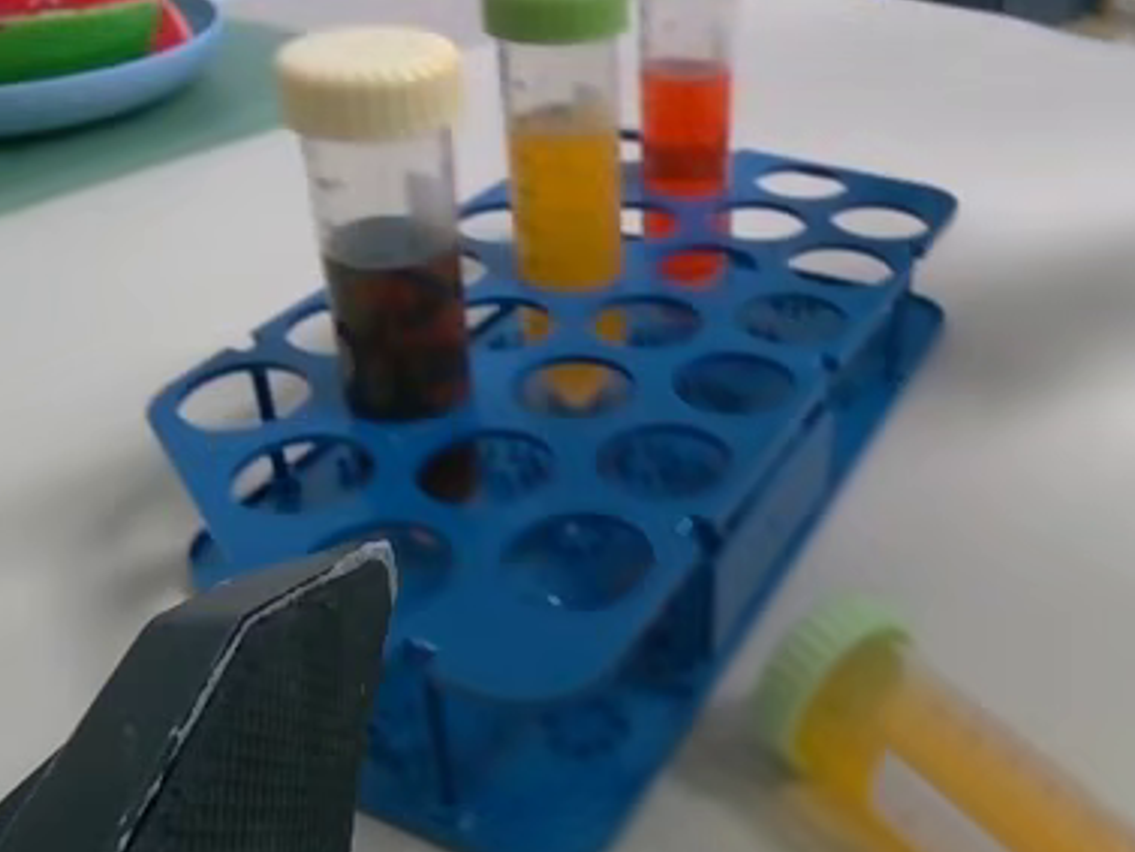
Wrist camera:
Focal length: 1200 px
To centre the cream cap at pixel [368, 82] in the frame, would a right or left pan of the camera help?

left

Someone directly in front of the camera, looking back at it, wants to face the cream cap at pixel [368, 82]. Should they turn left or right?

right

